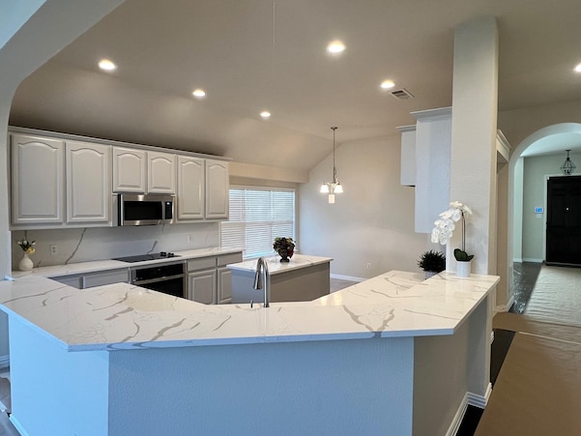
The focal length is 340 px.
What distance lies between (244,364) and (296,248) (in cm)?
657

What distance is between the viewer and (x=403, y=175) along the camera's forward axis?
3534mm

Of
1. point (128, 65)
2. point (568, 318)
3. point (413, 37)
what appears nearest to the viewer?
point (413, 37)

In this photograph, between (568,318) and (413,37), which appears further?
(568,318)

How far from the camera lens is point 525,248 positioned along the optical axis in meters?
9.36

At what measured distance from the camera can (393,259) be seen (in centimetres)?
655

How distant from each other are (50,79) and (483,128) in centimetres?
386

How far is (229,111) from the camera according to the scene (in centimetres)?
471

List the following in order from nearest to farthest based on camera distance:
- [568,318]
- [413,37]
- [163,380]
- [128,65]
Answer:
[163,380] < [413,37] < [128,65] < [568,318]

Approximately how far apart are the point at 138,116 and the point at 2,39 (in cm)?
217

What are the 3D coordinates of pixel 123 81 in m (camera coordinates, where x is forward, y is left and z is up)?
(3.53, 1.76, 1.44)

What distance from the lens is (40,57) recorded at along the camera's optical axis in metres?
2.19

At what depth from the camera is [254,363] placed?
1.33 meters

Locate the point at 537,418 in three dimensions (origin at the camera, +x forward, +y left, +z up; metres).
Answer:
(2.39, -1.71, -1.39)

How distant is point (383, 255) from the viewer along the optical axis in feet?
21.9

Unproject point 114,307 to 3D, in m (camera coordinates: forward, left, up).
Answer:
(1.53, 0.80, -0.41)

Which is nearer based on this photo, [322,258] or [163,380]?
[163,380]

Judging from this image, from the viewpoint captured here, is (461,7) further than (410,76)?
No

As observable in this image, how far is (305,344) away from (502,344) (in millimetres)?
3318

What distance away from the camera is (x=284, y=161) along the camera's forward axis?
6.86 meters

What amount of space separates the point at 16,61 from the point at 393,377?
2.97 metres

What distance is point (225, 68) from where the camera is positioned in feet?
10.5

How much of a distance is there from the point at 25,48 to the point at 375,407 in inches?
110
